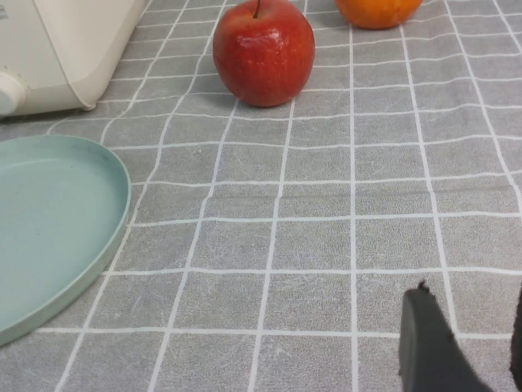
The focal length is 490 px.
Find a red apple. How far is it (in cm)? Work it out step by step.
Pixel: (262, 36)
Endpoints: (213, 53), (314, 53)
Apparent span = 314 - 213 = 101 px
Actual span: about 7.7 cm
Distance from the camera = focal length * actual span / apparent span = 490 * 7.7 / 101 = 37.4 cm
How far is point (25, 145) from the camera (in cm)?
37.5
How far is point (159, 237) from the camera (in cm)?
30.8
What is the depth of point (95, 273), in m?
0.282
